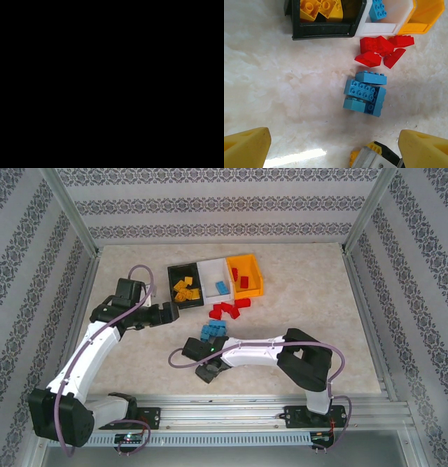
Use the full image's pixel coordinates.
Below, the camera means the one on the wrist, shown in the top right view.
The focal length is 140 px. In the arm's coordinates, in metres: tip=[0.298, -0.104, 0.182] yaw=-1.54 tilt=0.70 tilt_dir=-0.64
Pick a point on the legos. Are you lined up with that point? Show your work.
Legos: pixel (366, 92)
Spot straight below the gripper: (290, 110)
Gap right in the picture ~ 0.151 m
Gap up in the picture ~ 0.032 m
Picture right, in the arm's axes = (cos(yaw), sin(yaw)) = (cos(-1.54), sin(-1.54)) = (0.031, -1.000)
Picture up, in the arm's axes = (-sin(yaw), cos(yaw)) = (1.000, 0.031)
Move = gap right * picture right + gap up * picture up = 0.151 * (0.031, -1.000) + 0.032 * (1.000, 0.031) = (0.037, -0.150) m
Goal = tip + move = (0.298, -0.104) + (0.037, -0.150) = (0.335, -0.254) m
Distance to move = sqrt(0.037**2 + (-0.150)**2) = 0.154 m
Lined up (within 0.02 m)? 0.154 >= 0.02, so no
